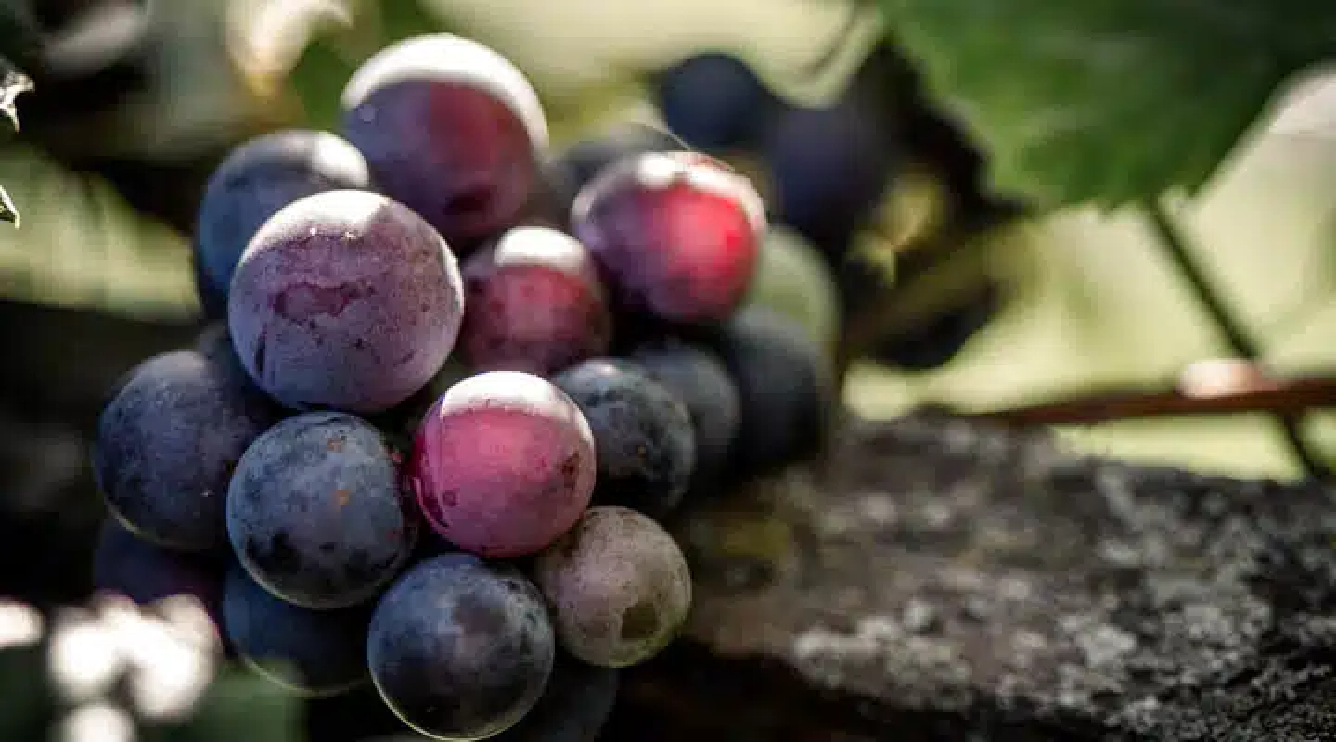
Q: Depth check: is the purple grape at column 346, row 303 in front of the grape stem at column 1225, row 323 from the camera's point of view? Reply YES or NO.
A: YES.
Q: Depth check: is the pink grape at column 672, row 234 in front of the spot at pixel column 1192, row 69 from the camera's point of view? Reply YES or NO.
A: YES.
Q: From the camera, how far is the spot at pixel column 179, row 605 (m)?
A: ~0.135 m.
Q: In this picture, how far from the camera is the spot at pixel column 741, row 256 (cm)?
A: ~14.6 cm.
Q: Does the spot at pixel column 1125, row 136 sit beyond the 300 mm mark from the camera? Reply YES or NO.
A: NO.
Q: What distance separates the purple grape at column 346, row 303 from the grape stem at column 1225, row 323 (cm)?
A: ~9.9 cm.
